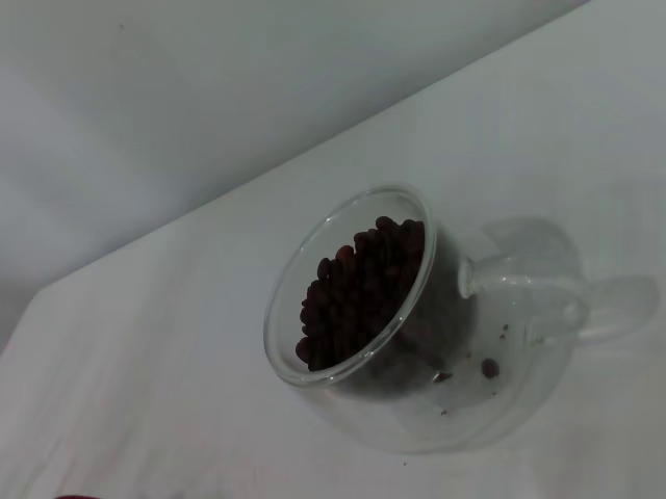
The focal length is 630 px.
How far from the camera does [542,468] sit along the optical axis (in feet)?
0.739

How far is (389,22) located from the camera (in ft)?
1.318

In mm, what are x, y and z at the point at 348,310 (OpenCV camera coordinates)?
(3, 24, 251)

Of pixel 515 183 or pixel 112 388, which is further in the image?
pixel 112 388

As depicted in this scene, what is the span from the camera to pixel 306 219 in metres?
0.436

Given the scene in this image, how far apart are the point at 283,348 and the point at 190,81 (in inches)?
11.69

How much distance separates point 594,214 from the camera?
269mm

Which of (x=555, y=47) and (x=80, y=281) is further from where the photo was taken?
(x=80, y=281)

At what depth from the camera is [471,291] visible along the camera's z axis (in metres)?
0.214

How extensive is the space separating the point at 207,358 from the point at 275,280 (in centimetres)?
7.1

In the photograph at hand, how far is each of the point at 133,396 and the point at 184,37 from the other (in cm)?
26.5

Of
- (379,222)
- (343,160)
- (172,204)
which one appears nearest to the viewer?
(379,222)

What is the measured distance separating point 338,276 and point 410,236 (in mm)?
35

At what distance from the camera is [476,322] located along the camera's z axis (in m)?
0.235

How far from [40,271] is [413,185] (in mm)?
584

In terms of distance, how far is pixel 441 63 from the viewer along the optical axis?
42.0 cm

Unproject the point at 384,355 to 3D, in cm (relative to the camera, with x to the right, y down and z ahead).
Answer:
(1.5, 3.4, 20.7)

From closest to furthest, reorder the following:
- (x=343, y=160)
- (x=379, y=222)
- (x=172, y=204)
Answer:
(x=379, y=222), (x=343, y=160), (x=172, y=204)

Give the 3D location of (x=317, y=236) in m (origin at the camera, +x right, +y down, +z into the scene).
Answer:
(-0.010, -0.006, 0.268)

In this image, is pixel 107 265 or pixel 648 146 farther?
pixel 107 265

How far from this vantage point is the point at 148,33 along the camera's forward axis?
0.443m

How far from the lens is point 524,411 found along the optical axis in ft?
0.792

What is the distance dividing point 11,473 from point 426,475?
46.8 centimetres
